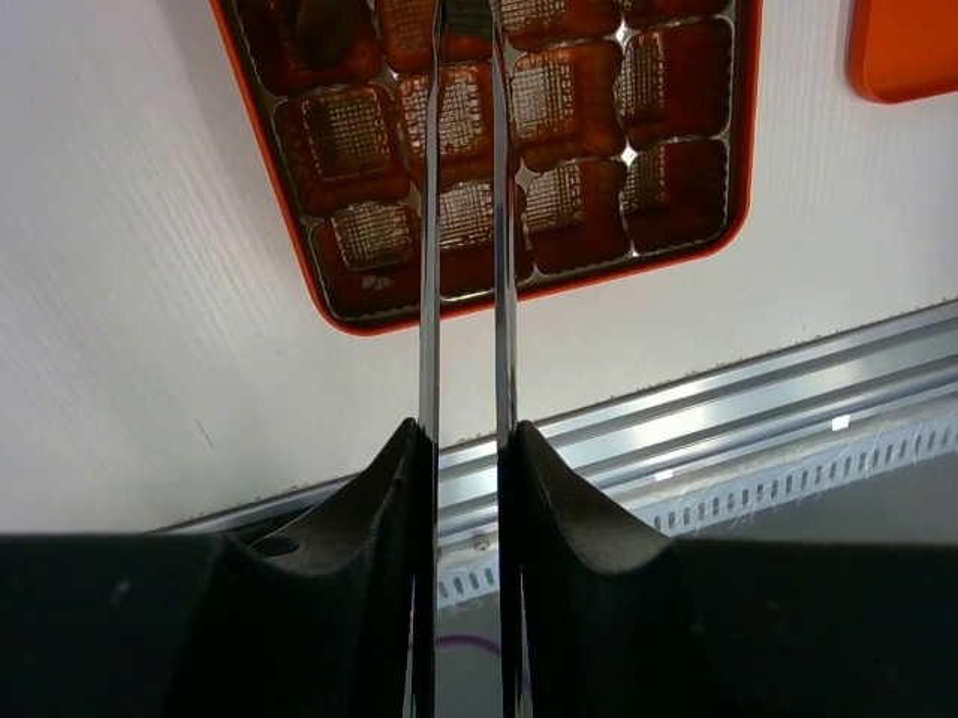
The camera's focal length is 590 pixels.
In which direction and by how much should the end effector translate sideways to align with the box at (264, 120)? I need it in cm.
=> 6.9 to the left
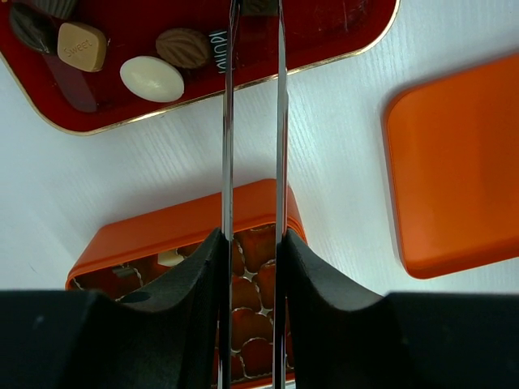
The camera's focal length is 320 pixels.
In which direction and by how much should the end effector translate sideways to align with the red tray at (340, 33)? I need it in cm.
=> 5.7 to the right
